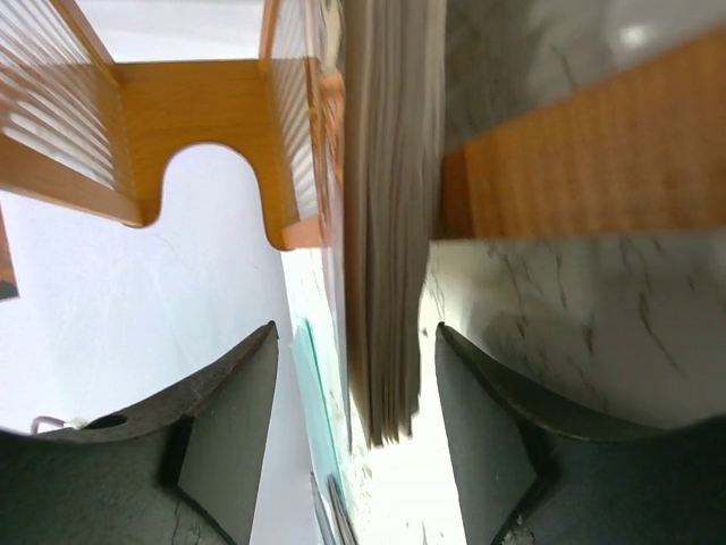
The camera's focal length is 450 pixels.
What distance separates pixel (518, 242) from pixel (143, 94) (inches)? Leave out the unit. 16.1
Give me the range from the camera to pixel (604, 275). I need it in inches. Leave out the unit. 3.5
Is pixel (407, 68) more than 2 inches from where the picture was taken? Write 1 for yes and 0 for no. 1
Can you tell how far pixel (143, 94) is from the camera (inches)? Leave out the unit. 15.9
I need the depth offset of pixel (153, 212) relative to pixel (352, 22), please. I need it in inches. Leave out the unit. 13.1
From the camera, how far is pixel (518, 242) (inches)? Leave out the unit. 4.5
